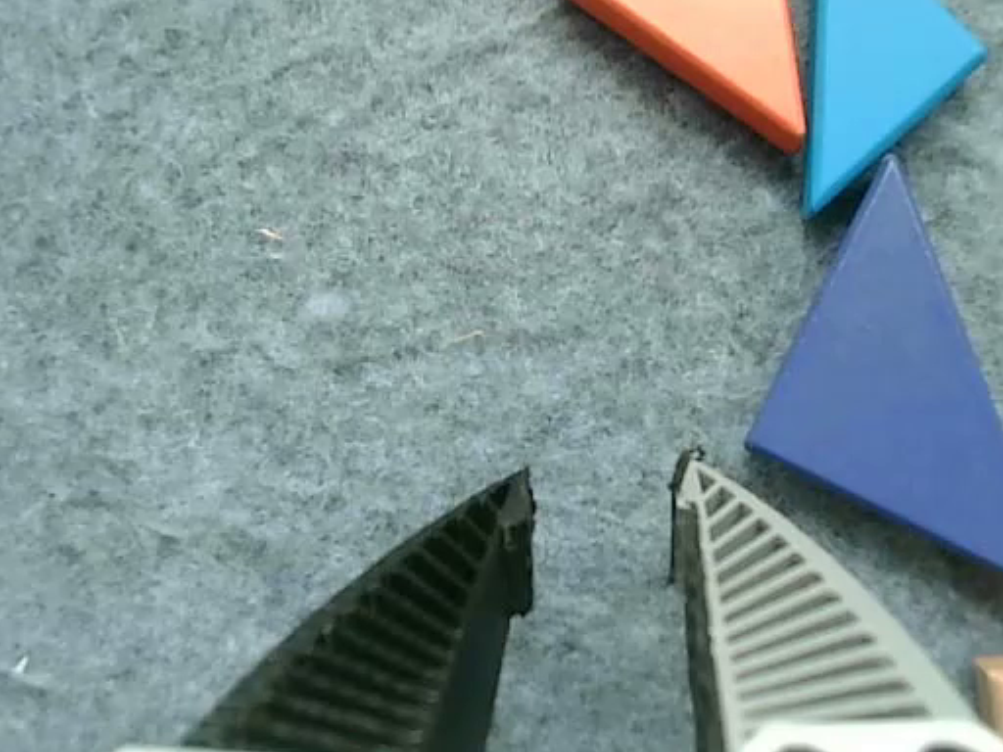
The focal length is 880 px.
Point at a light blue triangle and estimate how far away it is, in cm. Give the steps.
Location: (890, 53)
Endpoints: (812, 57), (980, 64)
Apparent size = √((980 - 812)² + (64 - 57)²) = 168 px
True size ≈ 2.4 cm
Depth = focal length · true size / apparent size = 880 · 2.4 / 168 = 12.6 cm
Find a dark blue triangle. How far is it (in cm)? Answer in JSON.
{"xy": [878, 408], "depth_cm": 12.4}
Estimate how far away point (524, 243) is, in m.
0.143
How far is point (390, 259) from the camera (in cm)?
14.6
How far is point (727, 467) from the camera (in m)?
0.136
